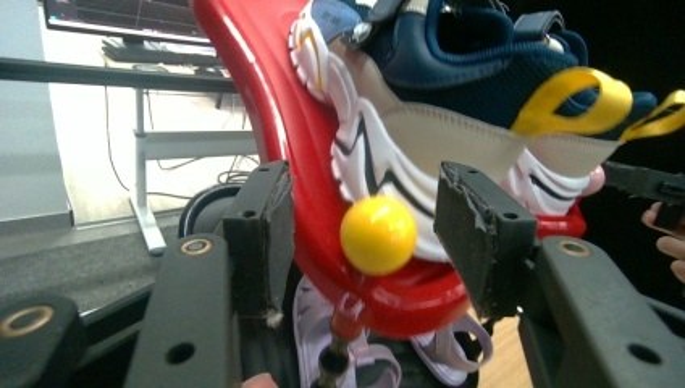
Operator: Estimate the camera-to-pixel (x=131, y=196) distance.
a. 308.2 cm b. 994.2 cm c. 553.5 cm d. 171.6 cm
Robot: d
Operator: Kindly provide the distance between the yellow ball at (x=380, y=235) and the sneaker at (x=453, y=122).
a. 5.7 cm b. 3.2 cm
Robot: a
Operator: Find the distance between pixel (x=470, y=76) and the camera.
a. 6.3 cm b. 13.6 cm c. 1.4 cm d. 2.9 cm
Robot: b
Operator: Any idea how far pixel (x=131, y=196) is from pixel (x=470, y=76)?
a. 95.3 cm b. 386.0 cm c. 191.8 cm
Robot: c
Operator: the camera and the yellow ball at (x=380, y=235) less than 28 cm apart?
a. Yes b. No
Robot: a
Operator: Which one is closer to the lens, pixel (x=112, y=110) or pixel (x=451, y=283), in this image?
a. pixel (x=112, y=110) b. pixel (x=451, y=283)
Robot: b
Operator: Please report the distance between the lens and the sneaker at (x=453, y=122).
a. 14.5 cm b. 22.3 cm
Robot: a
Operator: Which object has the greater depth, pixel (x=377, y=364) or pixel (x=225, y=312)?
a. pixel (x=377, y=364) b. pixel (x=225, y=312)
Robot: a
